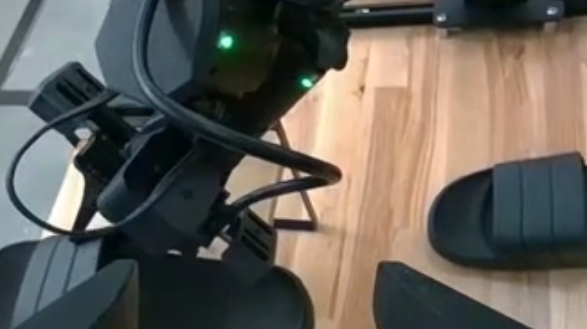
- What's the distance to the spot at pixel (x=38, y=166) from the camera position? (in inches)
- 74.2 in
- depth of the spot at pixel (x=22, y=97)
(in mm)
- 2095 mm
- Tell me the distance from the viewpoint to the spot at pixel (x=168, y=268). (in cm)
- 39.9 cm
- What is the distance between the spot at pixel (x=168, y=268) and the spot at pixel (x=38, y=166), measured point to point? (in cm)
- 167.8 cm
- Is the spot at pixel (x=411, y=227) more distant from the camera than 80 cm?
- no
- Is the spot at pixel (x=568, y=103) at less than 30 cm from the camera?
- no
